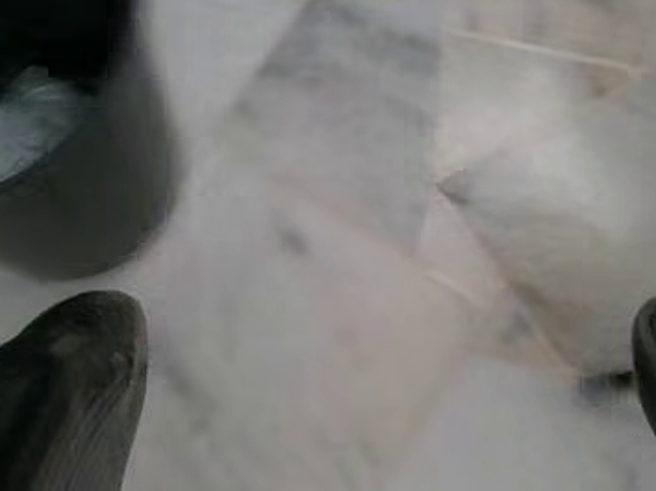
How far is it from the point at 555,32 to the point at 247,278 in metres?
0.410

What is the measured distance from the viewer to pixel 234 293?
699 mm

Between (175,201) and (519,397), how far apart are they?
0.368 metres

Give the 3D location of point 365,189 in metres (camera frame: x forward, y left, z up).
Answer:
(0.729, -0.035, 0.053)

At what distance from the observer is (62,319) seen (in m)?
0.079

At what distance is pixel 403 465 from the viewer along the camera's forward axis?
65.9 cm

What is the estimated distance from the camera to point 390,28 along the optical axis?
2.558 feet

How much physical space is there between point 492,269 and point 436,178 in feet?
0.337

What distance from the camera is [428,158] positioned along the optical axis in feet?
2.425

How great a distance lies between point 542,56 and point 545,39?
0.021m

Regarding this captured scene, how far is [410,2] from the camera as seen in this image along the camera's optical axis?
0.790m

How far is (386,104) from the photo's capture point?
755mm

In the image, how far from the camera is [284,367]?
68.0 centimetres

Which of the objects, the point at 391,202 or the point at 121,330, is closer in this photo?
the point at 121,330

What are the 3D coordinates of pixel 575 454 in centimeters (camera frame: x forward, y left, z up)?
(66.5, -21.7, -18.5)

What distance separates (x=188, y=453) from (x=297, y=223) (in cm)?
23.7

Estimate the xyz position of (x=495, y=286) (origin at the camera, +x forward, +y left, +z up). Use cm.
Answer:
(70.5, -15.5, -3.8)

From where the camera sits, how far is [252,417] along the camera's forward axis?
667mm

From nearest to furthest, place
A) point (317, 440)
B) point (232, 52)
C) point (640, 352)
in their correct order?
point (640, 352), point (317, 440), point (232, 52)

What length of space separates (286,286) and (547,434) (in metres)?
0.270

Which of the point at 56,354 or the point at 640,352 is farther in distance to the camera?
the point at 640,352

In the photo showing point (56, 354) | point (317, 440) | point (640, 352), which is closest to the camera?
point (56, 354)

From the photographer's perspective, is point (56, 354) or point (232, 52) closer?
point (56, 354)
